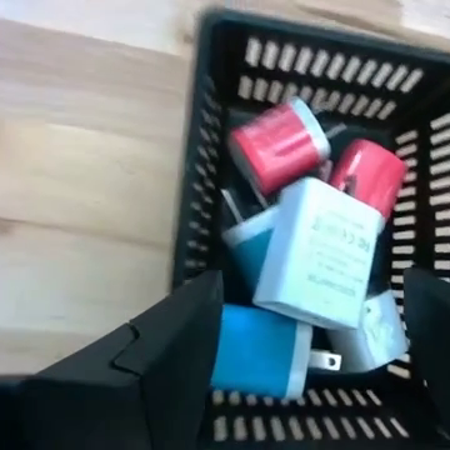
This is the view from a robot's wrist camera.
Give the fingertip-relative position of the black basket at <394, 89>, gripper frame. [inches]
right: 1.5 in; up: 1.9 in; forward: 3.7 in
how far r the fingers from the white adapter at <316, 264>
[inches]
1.5 in
